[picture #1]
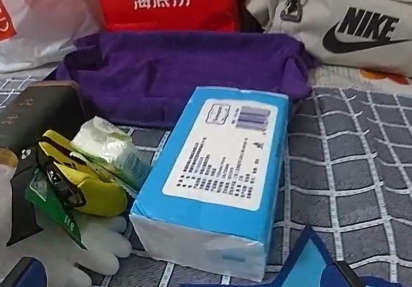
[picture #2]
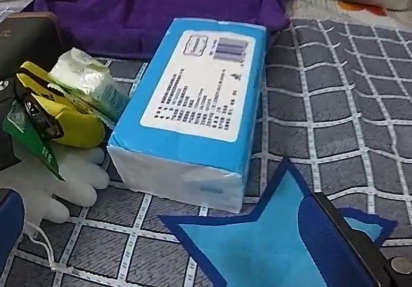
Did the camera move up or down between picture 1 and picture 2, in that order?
down

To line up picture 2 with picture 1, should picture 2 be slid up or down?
down

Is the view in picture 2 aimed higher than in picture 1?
no

